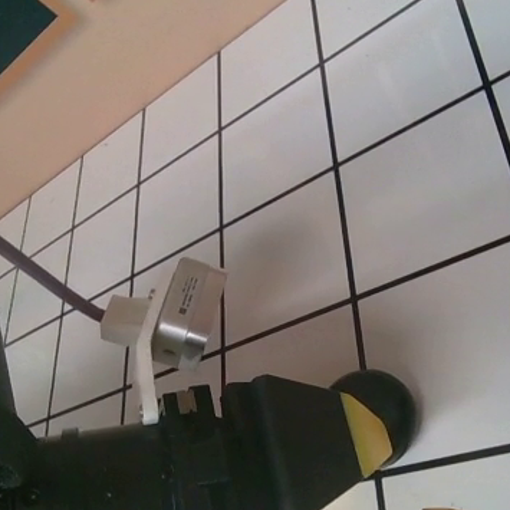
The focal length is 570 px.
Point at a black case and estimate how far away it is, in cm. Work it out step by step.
Location: (385, 400)
Edge pixels: (359, 371), (409, 448)
Size in the image = √((409 − 359)² + (448 − 371)²) = 92 px
True size ≈ 4.4 cm
Distance = focal length × true size / size in the image = 570 × 4.4 / 92 = 27.3 cm
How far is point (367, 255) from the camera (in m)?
0.33
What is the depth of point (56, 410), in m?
0.48
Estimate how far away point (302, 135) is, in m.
0.40
